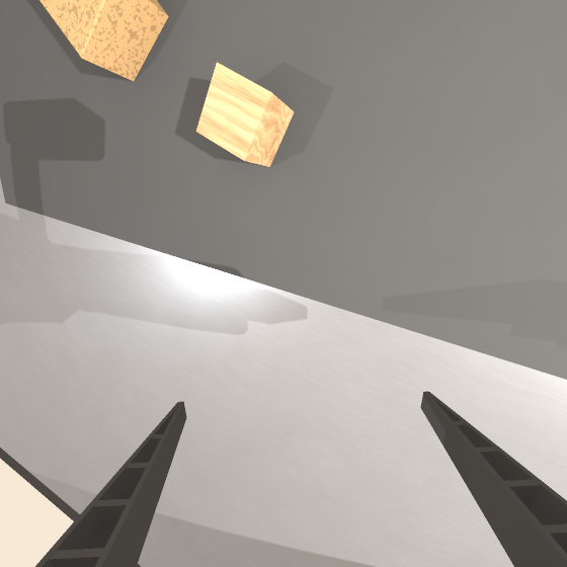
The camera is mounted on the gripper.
Length of the straight line joining pixel 7,220 and the cube located at 243,117?
[1] 197 millimetres
[2] 349 millimetres
2

Length of the straight line joining pixel 11,219 and pixel 178,230?
[1] 494 millimetres
[2] 244 millimetres
2

Length of the straight line joining pixel 440,34 and pixel 134,374?
[1] 630 millimetres
[2] 146 millimetres
[3] 238 millimetres
[4] 387 millimetres
4

Length of the straight line joining pixel 104,450 and pixel 342,205?
[1] 478 millimetres
[2] 239 millimetres
1

The cube located at 243,117 or pixel 104,450, farther from camera?
[1] the cube located at 243,117
[2] pixel 104,450
2

Give me the difference in range between pixel 178,230 and pixel 440,34, the first being farther.
[1] 55 millimetres
[2] 94 millimetres
2

